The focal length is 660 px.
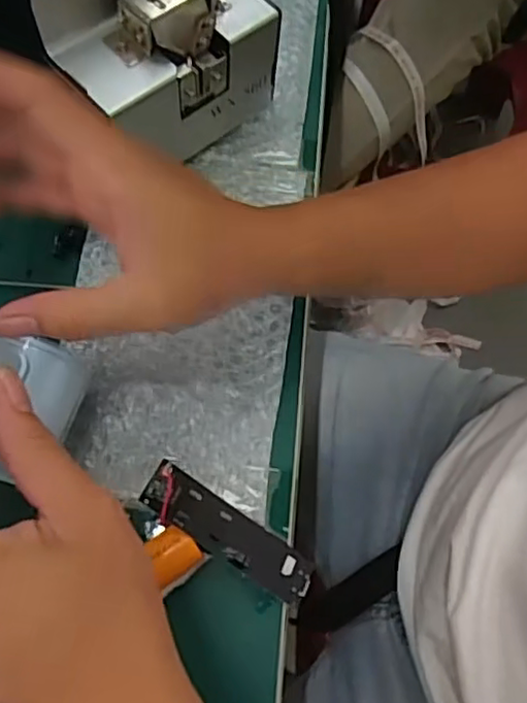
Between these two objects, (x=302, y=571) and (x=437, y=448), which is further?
(x=437, y=448)

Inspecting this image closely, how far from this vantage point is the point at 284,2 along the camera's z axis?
47.0 cm

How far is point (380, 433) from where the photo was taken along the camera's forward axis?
1.659ft

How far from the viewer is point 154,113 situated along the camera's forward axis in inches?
14.42

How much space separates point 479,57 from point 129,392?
712 mm

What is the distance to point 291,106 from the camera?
16.89 inches

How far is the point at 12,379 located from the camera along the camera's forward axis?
241mm

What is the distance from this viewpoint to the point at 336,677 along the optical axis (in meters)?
0.480

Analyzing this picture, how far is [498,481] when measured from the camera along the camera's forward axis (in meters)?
0.340

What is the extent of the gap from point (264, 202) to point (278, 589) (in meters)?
0.222

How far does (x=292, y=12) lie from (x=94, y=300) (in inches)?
12.82

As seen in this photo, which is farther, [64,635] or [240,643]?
[240,643]

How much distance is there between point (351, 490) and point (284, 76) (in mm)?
302

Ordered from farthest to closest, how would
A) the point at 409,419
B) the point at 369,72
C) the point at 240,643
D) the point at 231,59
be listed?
the point at 369,72 → the point at 409,419 → the point at 231,59 → the point at 240,643

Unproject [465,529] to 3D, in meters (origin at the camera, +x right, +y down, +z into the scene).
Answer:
(0.106, 0.092, 0.350)

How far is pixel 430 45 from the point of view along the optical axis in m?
0.784

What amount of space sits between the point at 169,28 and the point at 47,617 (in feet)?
1.012

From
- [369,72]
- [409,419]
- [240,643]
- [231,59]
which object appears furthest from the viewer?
[369,72]

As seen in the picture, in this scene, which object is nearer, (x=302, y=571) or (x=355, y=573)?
(x=302, y=571)

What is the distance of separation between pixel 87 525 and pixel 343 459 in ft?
1.016

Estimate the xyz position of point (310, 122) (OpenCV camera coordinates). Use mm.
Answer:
(32, -156, 431)

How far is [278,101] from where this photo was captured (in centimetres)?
42.9

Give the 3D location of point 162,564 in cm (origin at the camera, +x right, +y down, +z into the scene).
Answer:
(-4.5, 9.5, 30.7)
